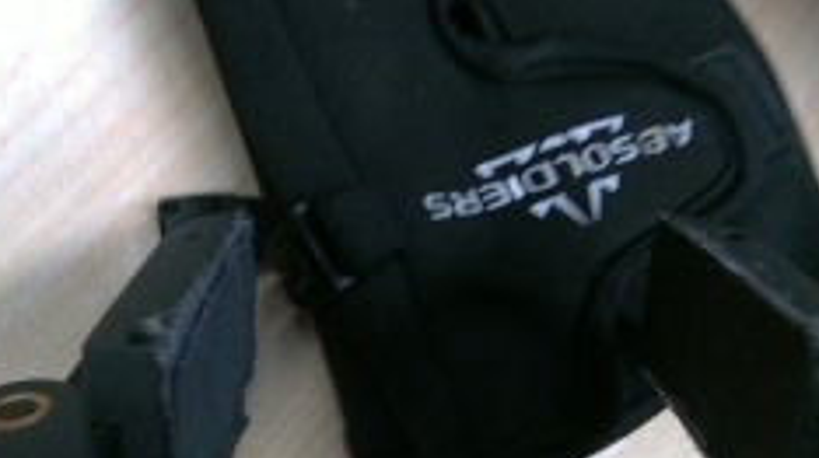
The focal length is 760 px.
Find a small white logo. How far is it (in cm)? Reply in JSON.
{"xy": [579, 159], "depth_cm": 11.5}
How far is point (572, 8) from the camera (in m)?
0.137
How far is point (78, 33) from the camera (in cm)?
11.9
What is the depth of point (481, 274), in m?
0.102
